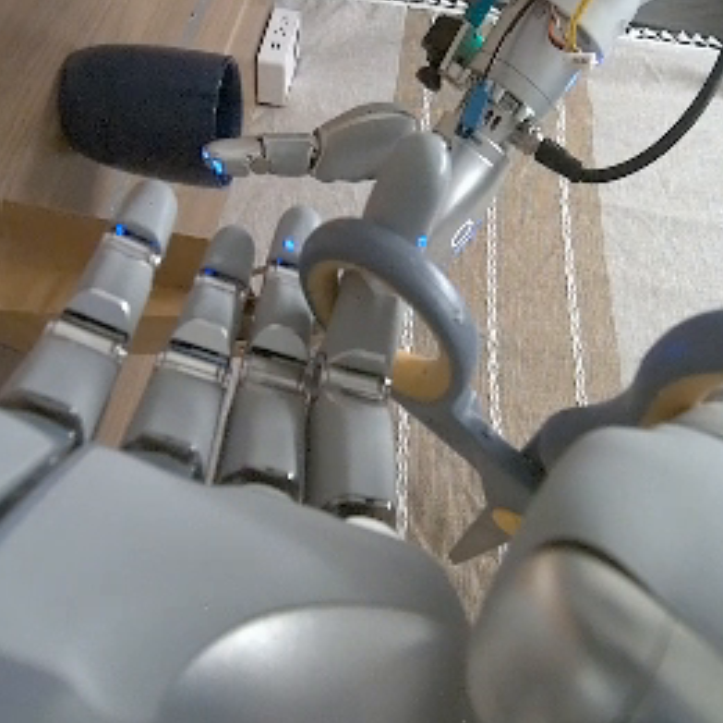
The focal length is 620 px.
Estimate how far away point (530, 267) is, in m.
0.838
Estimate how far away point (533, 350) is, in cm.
77.4
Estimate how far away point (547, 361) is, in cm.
76.7
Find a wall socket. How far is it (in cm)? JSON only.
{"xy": [286, 45], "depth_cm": 97.0}
